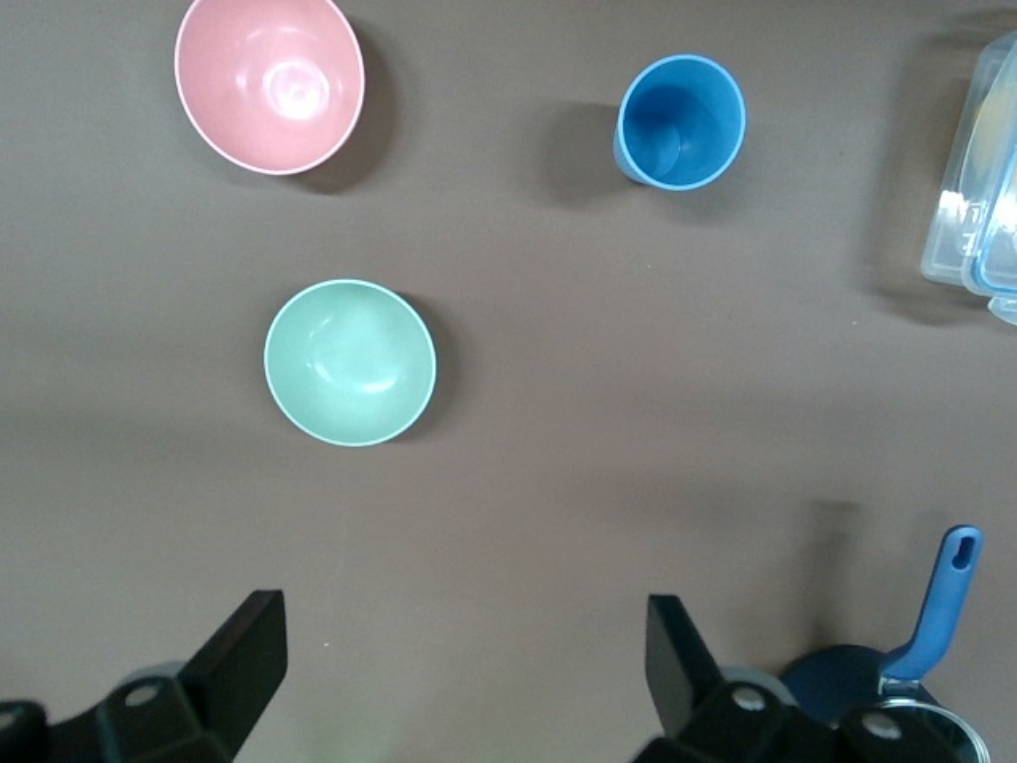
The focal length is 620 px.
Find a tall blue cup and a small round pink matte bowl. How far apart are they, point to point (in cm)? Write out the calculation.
Tall blue cup: at (679, 134), depth ≈ 49.5 cm
Small round pink matte bowl: at (270, 70), depth ≈ 47.5 cm
Offset in the image plane ≈ 32.6 cm
Depth offset = 49.5 − 47.5 = 2.0 cm
Distance = √(offset in the image plane² + depth offset²) = √(32.6² + 2.0²) = 32.7 cm
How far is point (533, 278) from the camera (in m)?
0.528
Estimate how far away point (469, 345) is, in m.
0.541
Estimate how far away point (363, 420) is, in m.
0.522
